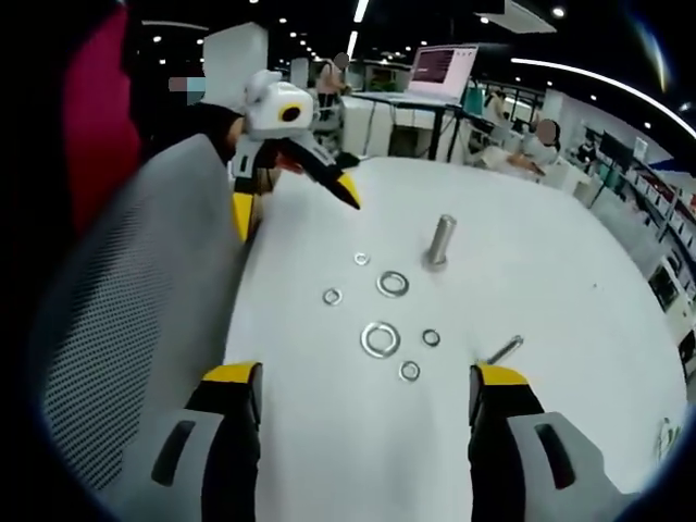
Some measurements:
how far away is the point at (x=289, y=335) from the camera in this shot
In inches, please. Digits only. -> 7.9
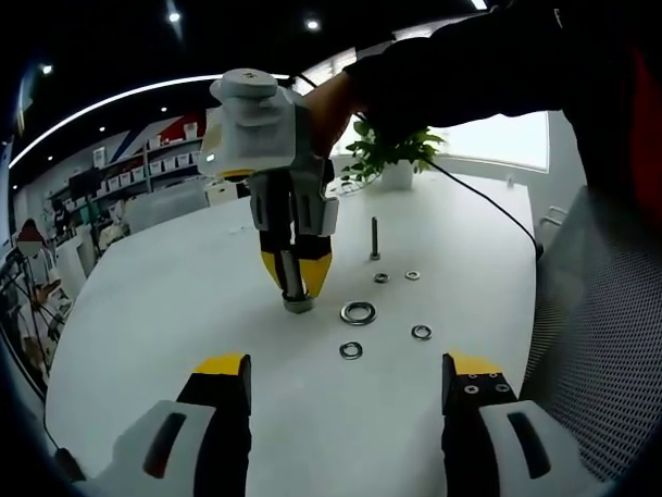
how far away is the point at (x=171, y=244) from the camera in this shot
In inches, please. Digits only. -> 20.6
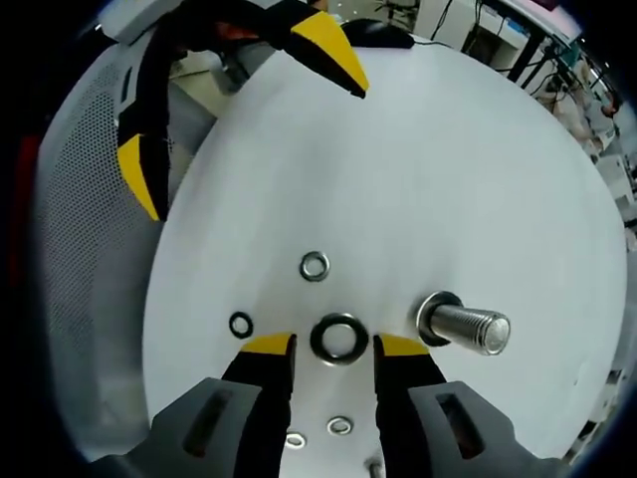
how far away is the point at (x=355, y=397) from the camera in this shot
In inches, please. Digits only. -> 4.6
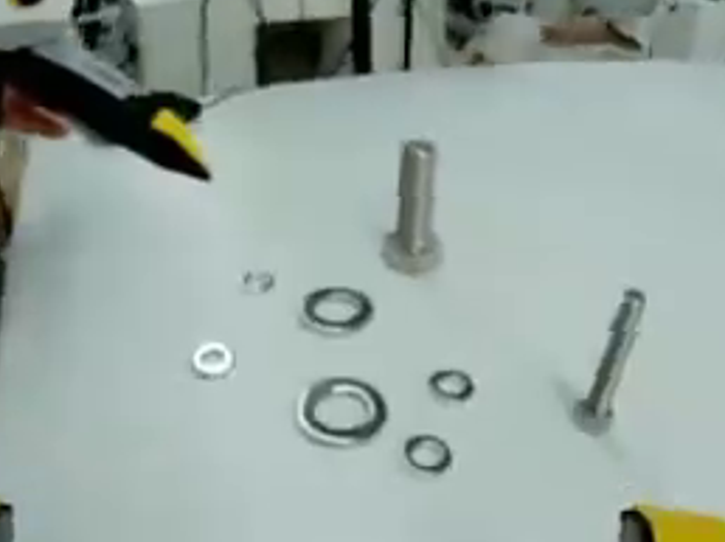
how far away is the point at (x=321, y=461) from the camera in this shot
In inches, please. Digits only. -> 8.8
